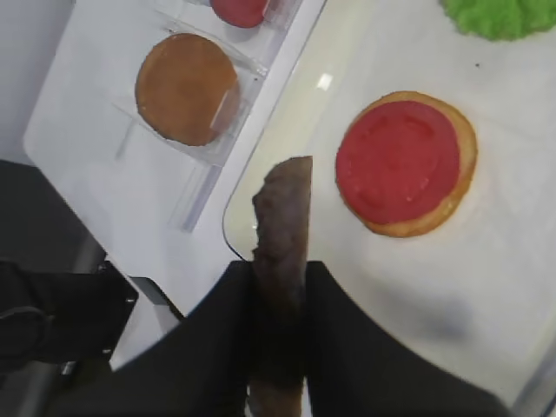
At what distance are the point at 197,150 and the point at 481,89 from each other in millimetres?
271

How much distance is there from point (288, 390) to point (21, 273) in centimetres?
42.1

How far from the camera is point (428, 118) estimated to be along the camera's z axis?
0.271 metres

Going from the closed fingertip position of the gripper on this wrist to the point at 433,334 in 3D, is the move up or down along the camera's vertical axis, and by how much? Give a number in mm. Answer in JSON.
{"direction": "down", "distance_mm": 62}

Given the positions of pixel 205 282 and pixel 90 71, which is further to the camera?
pixel 90 71

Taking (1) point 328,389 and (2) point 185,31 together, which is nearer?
(1) point 328,389

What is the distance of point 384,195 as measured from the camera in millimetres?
281

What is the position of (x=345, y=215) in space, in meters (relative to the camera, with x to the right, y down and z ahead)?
(0.049, 0.016, 0.321)

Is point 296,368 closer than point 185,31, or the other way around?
point 296,368

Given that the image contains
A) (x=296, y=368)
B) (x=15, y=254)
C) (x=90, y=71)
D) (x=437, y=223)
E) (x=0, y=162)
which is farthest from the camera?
(x=0, y=162)

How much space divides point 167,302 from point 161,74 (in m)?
0.232

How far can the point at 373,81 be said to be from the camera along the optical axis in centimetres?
32.8

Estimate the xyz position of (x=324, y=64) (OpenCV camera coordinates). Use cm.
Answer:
(3.7, -10.9, 35.4)

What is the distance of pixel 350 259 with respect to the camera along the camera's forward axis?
1.025ft

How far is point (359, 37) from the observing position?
1.127 feet

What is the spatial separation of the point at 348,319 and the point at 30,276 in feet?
1.463

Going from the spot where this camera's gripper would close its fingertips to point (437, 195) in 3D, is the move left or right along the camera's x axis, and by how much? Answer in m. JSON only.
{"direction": "right", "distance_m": 0.098}

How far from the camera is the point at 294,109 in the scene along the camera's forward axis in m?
0.356

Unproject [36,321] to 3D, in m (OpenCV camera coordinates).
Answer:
(-0.230, 0.120, 0.404)

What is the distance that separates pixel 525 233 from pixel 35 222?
0.662 meters

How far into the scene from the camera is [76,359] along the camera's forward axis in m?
0.466

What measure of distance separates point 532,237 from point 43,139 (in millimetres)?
667

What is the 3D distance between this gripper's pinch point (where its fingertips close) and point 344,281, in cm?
19.9

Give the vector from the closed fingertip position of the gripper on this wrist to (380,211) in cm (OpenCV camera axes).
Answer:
(6.6, -1.4, 15.8)

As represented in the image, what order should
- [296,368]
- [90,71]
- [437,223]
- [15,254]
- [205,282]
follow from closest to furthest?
[296,368] < [437,223] < [205,282] < [90,71] < [15,254]

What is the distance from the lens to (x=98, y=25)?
0.618 meters

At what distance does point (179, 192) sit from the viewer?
0.447m
